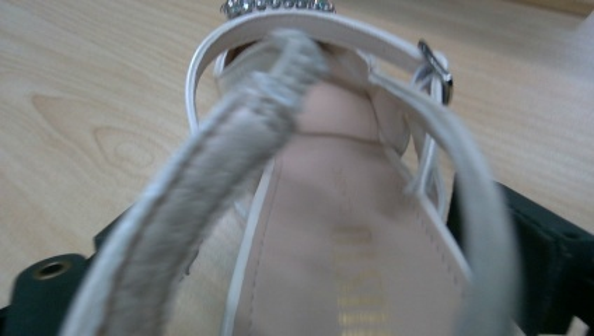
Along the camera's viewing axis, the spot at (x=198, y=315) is 11.5 cm out.
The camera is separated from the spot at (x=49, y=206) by 14.1 cm.
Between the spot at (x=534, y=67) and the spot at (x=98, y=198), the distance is 25.2 cm.
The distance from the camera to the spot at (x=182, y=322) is 11.4 cm.
